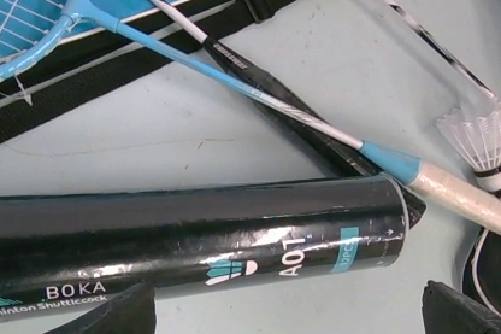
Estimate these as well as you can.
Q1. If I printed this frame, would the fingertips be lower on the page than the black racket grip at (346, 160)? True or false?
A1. True.

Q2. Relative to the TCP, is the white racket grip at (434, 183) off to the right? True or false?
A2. True.

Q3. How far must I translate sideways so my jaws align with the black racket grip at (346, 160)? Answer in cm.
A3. Right: 4.1 centimeters.

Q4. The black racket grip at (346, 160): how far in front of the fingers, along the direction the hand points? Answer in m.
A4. 0.188 meters.

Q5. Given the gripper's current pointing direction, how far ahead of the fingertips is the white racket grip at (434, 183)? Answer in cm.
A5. 18.2 centimeters.

